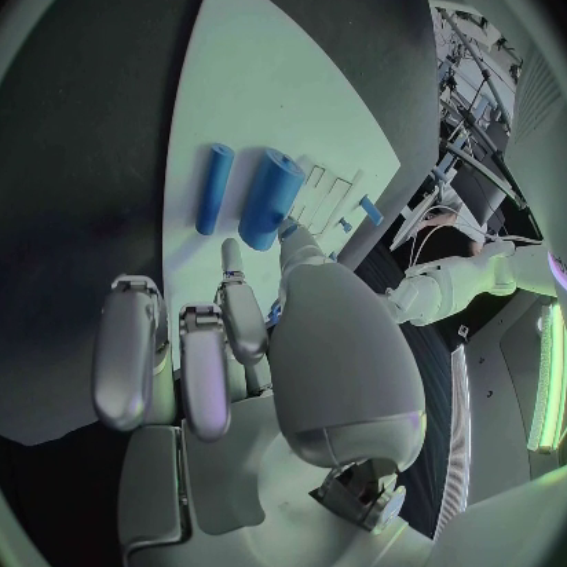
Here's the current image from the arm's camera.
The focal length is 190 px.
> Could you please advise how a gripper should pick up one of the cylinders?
Close the fingers gently around opposite sides of its curved body, keeping clear of the neighbouring cylinder, and lift it slowly.
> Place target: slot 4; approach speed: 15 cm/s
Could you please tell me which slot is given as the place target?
The place target is slot 4.
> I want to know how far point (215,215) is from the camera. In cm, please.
11.4
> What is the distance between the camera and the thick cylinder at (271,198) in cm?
12.0
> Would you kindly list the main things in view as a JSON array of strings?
["robot hand", "blue cylinders", "small blue pieces", "pale board", "dark surface", "cables", "robot arm"]
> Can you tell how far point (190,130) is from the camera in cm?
7.9
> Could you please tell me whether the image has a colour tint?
Yes, the image has a greenish tint, most noticeable on the pale surfaces.
